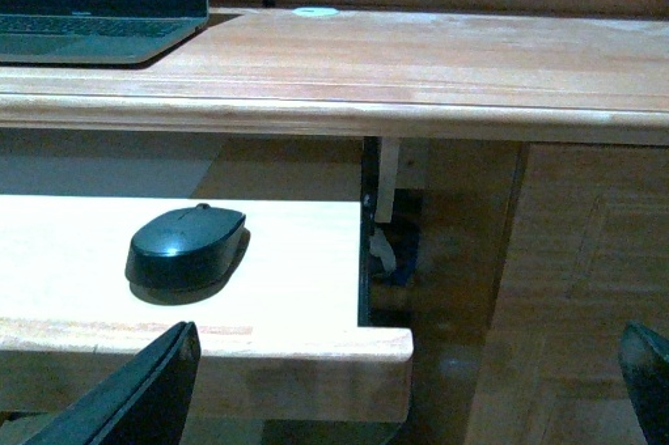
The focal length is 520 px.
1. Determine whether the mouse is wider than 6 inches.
No
